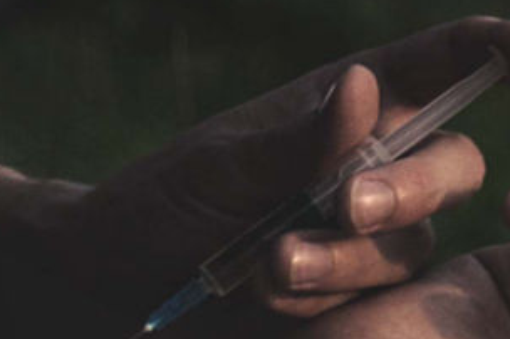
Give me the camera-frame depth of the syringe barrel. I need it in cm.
The photo places the syringe barrel at a depth of 65.6 cm.

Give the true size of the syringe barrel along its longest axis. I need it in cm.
The object referred to as the syringe barrel is roughly 5.9 cm long.

